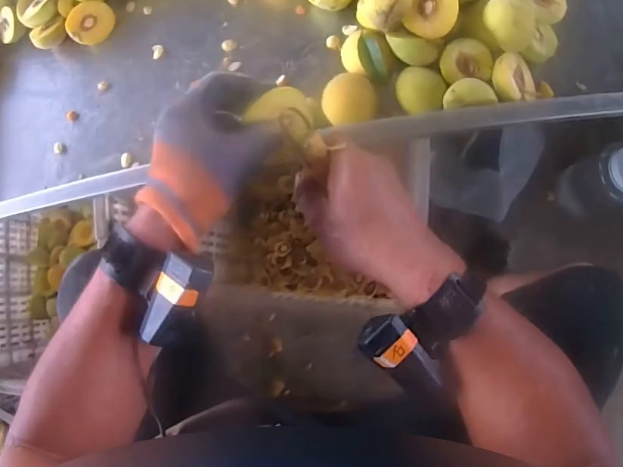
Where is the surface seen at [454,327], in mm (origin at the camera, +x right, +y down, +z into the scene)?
(104, 66, 322)

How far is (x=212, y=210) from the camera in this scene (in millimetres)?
331

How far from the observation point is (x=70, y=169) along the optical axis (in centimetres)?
53.9

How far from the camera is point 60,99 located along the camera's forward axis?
550 millimetres

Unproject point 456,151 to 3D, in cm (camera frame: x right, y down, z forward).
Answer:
(27.9, -15.5, 85.3)

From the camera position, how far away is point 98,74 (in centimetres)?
55.1

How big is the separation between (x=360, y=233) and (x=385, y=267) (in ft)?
0.105

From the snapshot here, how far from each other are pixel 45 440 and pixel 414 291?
29.7 cm

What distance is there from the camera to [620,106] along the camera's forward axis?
42.3 cm

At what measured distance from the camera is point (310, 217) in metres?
0.374

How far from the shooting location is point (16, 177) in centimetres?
55.4

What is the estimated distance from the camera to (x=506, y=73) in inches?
17.50

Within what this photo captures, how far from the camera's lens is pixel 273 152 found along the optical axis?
36.8 centimetres

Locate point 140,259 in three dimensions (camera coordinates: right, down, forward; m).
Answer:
(-0.120, 0.018, 0.314)
